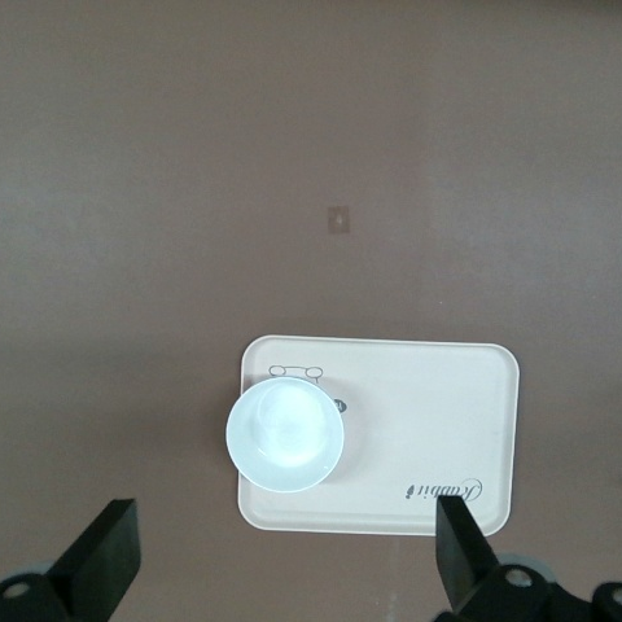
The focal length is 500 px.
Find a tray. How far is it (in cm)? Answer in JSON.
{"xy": [428, 407], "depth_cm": 56.3}
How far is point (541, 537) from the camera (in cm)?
57.5
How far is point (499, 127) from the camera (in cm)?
54.5
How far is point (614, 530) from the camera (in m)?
0.574
